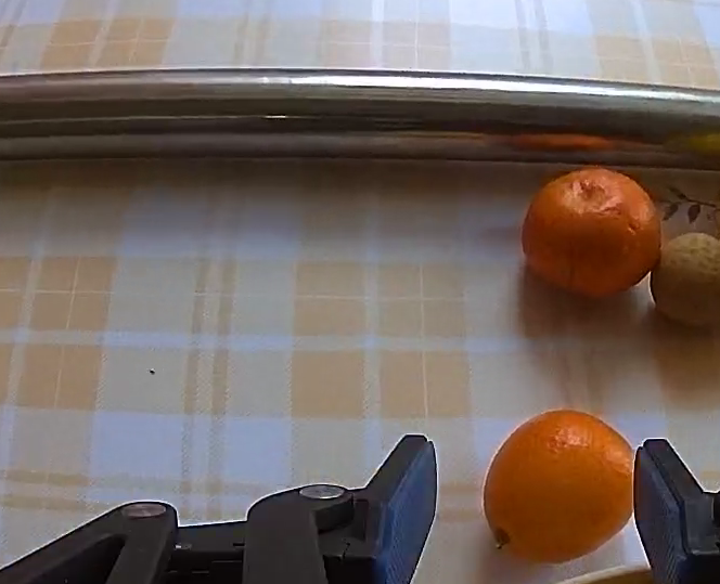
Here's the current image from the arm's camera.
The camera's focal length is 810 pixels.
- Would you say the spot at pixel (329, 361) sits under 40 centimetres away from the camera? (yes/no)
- Yes.
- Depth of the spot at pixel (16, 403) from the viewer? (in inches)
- 8.7 inches or so.
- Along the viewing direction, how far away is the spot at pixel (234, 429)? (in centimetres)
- The spot at pixel (234, 429) sits about 21.9 centimetres away.
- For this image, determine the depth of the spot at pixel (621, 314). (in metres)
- I'd estimate 0.236 metres.
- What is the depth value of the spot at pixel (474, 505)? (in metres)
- Roughly 0.209 metres from the viewpoint.
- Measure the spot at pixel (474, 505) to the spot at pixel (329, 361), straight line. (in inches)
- Around 2.2 inches.
